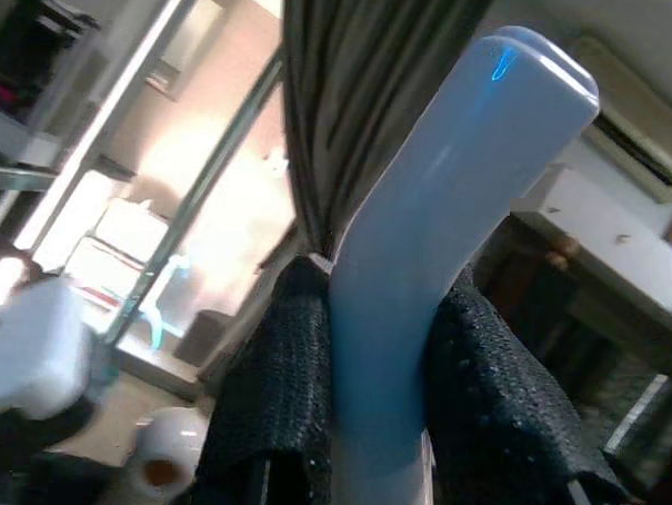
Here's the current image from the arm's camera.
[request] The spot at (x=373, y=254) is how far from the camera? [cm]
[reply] about 7.5 centimetres
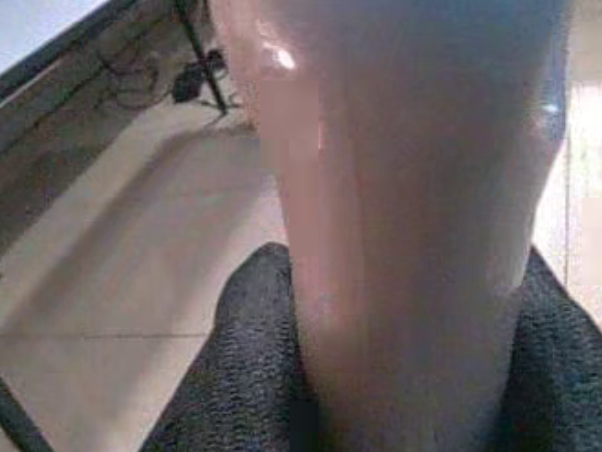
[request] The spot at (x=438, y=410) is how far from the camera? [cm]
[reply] about 6.3 centimetres
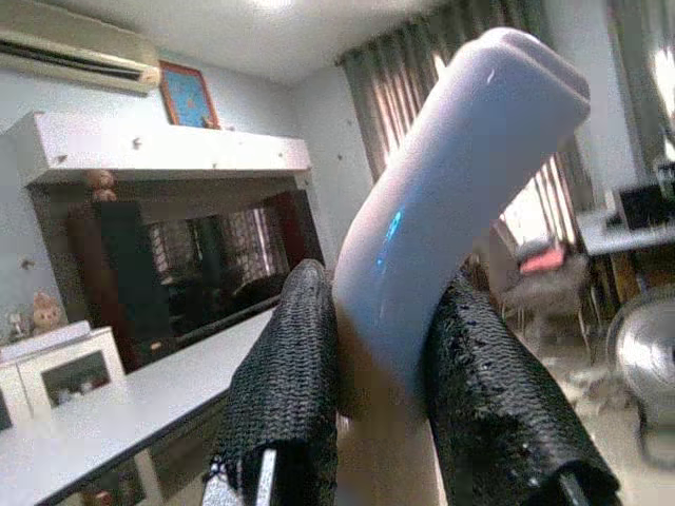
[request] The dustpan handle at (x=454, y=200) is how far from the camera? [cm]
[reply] about 7.3 centimetres
